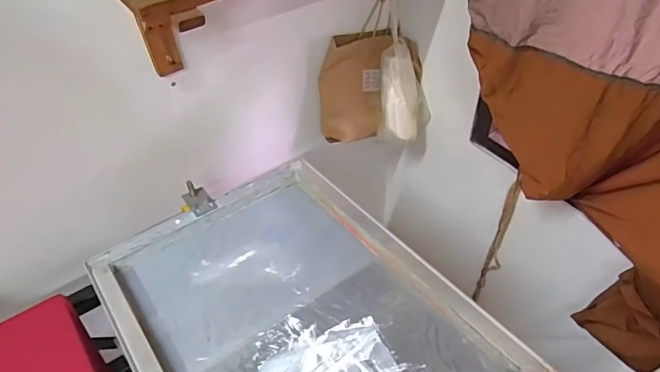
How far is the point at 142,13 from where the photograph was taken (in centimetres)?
66.8

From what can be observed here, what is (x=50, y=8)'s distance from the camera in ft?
2.673

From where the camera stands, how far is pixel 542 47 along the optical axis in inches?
27.51

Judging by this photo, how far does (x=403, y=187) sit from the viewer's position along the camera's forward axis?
4.975 feet

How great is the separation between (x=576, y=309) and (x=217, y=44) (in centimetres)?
102.6

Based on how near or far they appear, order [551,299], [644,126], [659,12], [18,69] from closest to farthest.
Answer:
[659,12] < [644,126] < [18,69] < [551,299]

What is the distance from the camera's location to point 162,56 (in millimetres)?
902

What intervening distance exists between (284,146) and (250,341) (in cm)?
61.6

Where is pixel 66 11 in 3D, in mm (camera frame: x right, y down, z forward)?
(-430, -282, 822)

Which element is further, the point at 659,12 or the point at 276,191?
the point at 276,191

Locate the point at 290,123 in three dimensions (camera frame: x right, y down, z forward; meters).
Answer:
(-0.099, -0.156, 1.212)

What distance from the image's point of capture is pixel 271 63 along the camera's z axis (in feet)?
3.640

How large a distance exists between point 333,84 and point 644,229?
721 millimetres

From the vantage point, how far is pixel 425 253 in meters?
1.523

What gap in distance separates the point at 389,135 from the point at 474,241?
41.7 cm

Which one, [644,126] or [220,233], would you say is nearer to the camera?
[644,126]

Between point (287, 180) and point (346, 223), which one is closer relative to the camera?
point (346, 223)

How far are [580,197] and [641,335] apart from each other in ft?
1.078

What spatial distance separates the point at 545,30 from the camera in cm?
68.0

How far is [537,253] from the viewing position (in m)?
1.142

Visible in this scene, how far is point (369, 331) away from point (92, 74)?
2.287ft

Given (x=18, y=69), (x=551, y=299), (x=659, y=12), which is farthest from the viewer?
(x=551, y=299)

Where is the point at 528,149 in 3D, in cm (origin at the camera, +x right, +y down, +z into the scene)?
(36.2, -6.5, 82.5)
